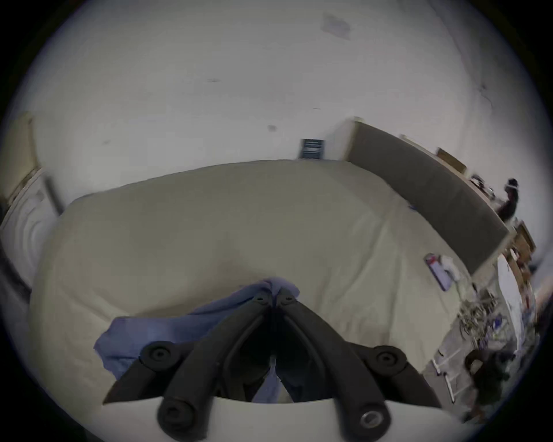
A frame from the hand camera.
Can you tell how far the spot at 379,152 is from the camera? 80 centimeters.
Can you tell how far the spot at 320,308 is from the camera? 32 centimeters.
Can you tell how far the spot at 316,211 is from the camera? 58 centimeters.
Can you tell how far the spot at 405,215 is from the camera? 60 centimeters.
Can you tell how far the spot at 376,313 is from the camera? 32 centimeters.
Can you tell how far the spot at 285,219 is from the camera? 53 centimeters.
